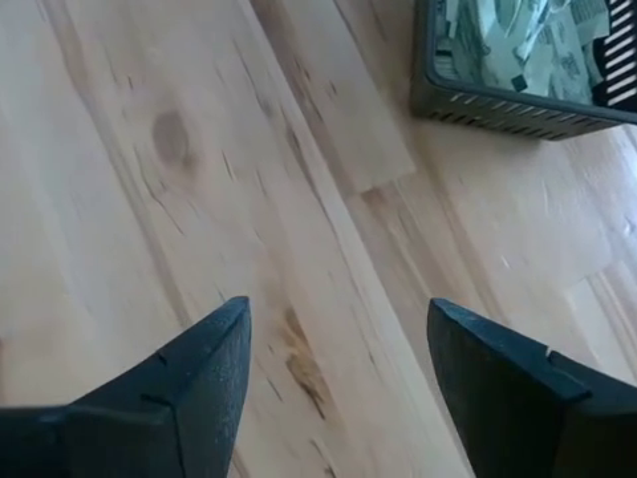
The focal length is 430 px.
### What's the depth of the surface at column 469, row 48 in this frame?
20.1 centimeters

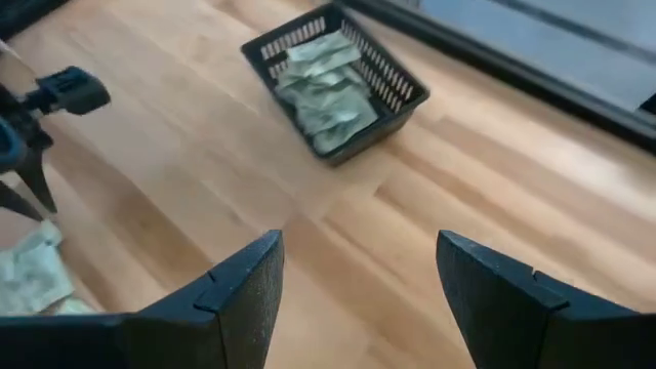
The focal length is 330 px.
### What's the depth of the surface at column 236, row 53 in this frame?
39.6 centimeters

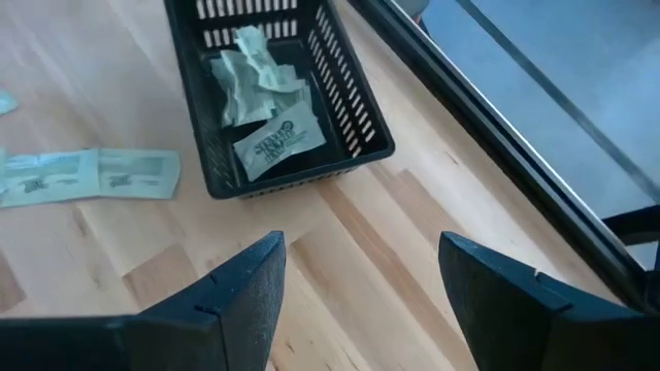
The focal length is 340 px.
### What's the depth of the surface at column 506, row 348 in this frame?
7.2 centimeters

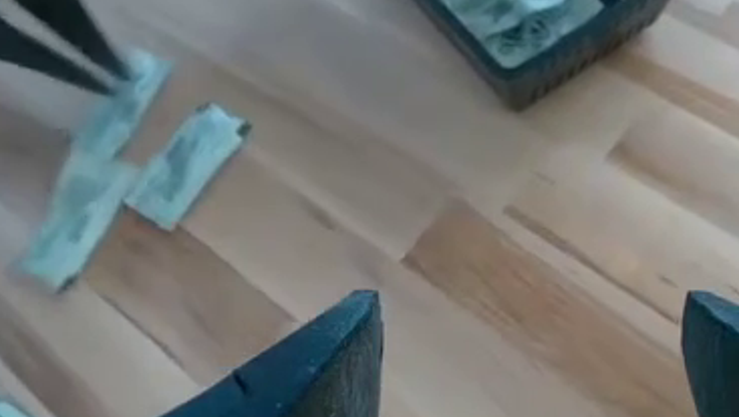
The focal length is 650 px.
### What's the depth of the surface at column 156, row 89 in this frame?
35.1 centimeters

